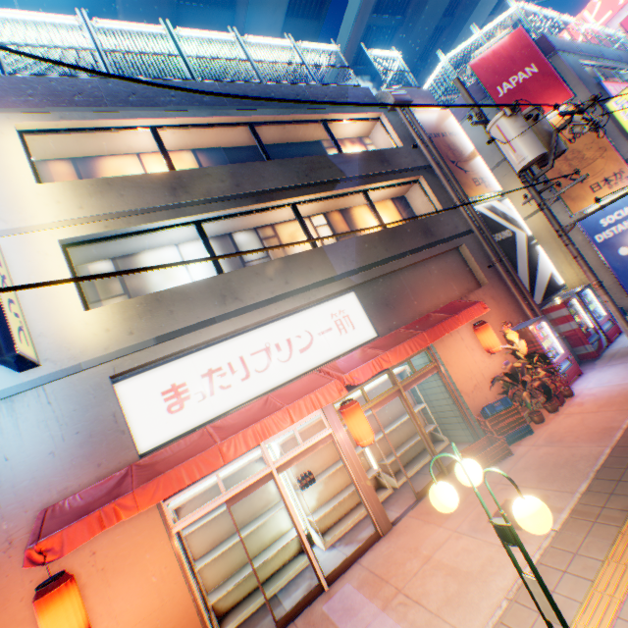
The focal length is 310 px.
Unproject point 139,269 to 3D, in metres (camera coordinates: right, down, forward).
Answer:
(-1.48, -0.38, 2.67)

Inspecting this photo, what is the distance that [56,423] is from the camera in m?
5.28

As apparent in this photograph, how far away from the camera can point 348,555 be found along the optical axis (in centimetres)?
643

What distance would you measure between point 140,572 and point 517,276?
12912 millimetres

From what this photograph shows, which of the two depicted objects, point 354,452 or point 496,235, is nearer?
point 354,452

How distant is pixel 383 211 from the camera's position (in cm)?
1177

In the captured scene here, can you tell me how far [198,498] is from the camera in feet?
23.7

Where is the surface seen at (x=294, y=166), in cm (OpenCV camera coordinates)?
(-58, -444, 945)

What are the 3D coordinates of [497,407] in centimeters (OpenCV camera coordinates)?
(449, 229, 766)

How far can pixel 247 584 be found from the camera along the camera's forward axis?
23.0 ft

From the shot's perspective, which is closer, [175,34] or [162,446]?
[162,446]

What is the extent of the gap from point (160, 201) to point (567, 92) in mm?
18054

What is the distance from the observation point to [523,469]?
6582 mm

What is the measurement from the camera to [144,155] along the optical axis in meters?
8.84

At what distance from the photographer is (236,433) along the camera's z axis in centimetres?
539

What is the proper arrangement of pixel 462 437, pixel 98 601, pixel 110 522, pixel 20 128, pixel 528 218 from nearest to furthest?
pixel 110 522
pixel 98 601
pixel 20 128
pixel 462 437
pixel 528 218

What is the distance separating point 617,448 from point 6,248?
11981 millimetres

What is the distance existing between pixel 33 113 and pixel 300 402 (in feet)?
28.5

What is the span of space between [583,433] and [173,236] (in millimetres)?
10492

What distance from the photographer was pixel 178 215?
24.5 ft

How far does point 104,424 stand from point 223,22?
24641 millimetres

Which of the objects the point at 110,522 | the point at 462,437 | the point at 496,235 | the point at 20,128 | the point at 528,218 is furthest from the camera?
the point at 528,218

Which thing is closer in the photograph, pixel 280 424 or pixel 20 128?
pixel 280 424
